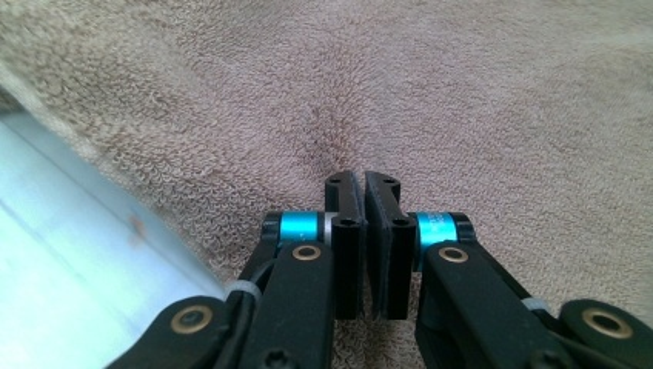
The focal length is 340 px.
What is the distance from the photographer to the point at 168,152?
0.104 meters

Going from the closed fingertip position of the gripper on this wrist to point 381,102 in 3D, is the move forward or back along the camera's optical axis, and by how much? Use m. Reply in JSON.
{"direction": "forward", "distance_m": 0.044}

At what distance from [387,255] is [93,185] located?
0.333 ft

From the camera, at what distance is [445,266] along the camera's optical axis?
68mm

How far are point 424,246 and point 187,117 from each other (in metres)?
0.092

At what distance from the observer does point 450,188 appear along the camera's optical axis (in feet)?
0.435

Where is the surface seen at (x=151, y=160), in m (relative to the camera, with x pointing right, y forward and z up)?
(-0.053, 0.100, 0.007)

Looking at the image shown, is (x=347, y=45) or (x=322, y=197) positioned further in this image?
(x=347, y=45)

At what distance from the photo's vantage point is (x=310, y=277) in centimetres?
6.3

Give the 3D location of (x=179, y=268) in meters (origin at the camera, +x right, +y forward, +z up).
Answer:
(-0.047, 0.106, -0.027)

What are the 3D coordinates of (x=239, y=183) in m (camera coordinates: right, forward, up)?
(-0.027, 0.103, 0.000)

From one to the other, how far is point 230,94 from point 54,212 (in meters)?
0.076

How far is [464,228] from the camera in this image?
0.264ft

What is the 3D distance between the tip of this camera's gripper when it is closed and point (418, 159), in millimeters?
43

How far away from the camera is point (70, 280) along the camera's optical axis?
104mm

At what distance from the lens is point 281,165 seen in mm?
116

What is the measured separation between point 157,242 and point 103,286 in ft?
0.066

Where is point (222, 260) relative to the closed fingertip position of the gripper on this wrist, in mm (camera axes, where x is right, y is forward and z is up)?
(-39, -20, -14)

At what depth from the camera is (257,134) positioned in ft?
0.406

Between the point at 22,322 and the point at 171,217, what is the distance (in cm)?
5.5

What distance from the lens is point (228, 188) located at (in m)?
0.100

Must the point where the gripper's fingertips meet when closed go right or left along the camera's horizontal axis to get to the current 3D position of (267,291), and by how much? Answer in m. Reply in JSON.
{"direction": "left", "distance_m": 0.020}

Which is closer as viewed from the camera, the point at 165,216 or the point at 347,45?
the point at 165,216

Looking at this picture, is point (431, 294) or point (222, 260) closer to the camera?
point (431, 294)

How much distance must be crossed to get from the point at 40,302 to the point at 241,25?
13.9 cm

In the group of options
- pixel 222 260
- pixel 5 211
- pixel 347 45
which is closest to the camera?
pixel 222 260

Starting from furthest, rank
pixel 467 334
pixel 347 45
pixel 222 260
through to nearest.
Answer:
pixel 347 45, pixel 222 260, pixel 467 334
